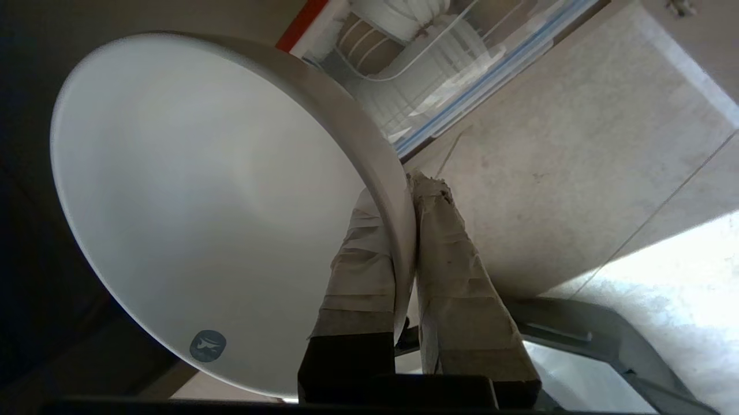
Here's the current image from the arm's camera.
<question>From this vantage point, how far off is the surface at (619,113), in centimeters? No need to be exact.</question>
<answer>About 57 centimeters</answer>
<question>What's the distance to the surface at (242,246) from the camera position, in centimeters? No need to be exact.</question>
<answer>About 14 centimeters</answer>
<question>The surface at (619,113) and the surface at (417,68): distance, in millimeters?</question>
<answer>About 372 millimeters</answer>
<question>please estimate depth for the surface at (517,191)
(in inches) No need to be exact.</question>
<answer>About 27 inches</answer>
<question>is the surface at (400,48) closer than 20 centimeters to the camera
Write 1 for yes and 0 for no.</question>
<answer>0</answer>
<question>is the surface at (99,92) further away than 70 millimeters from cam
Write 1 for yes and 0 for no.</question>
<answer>1</answer>
